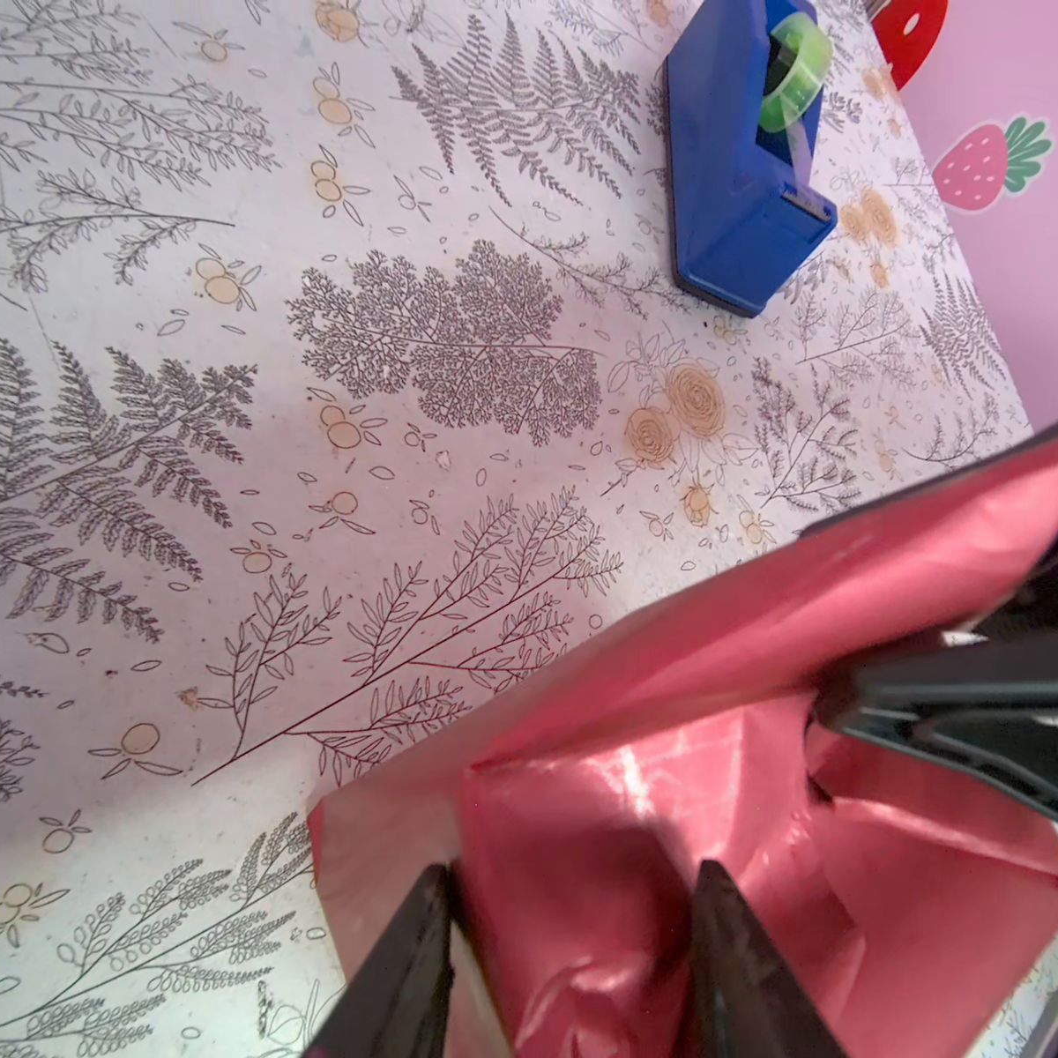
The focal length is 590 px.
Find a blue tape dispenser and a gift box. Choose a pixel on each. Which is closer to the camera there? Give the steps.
Blue tape dispenser: pixel (748, 56), depth ≈ 29.3 cm
Gift box: pixel (654, 758), depth ≈ 9.5 cm
Depths: 9.5 < 29.3
Closer to the camera: gift box
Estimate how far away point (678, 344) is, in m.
0.314
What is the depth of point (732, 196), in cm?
29.0
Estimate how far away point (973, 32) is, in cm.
53.3
